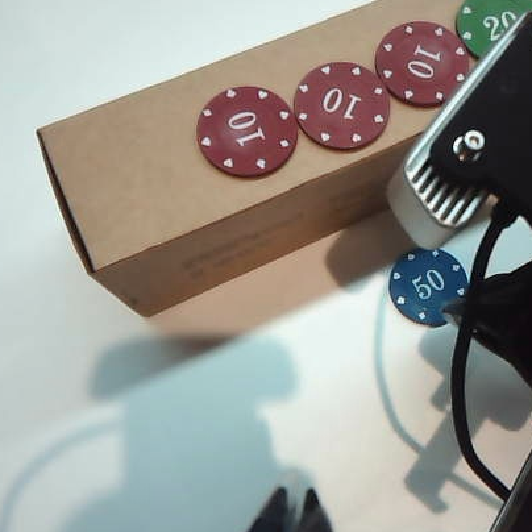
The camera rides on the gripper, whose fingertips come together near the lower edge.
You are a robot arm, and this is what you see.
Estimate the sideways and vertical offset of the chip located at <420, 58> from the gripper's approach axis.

You'd move 3.6 cm right and 3.8 cm up.

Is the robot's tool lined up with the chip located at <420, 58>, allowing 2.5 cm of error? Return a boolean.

False

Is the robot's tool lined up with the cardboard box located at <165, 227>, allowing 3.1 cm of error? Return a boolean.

False

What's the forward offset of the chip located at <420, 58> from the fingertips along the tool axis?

Close to 19.4 cm.

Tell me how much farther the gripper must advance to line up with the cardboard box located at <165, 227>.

13.8 cm forward.

